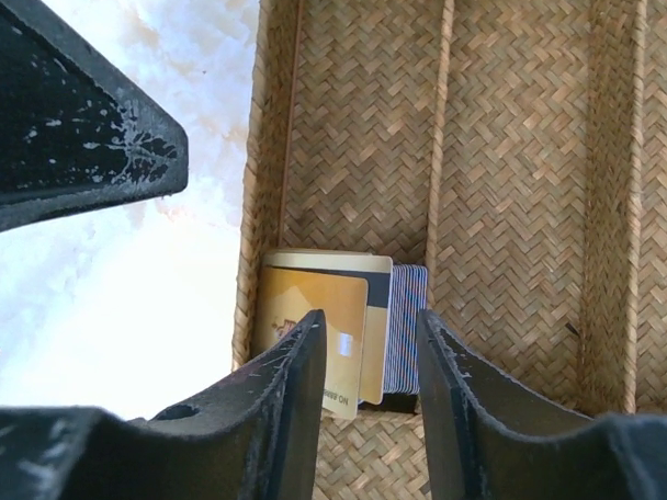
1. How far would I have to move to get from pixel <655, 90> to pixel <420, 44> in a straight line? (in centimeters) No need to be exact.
Roughly 13 centimeters.
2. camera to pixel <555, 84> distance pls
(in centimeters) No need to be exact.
Looks like 25 centimeters.
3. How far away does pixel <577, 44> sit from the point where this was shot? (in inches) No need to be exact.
About 10 inches from the camera.
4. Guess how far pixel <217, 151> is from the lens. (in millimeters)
That's 280 millimeters.
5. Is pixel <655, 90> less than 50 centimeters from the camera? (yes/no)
Yes
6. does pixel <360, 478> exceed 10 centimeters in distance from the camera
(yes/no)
Yes
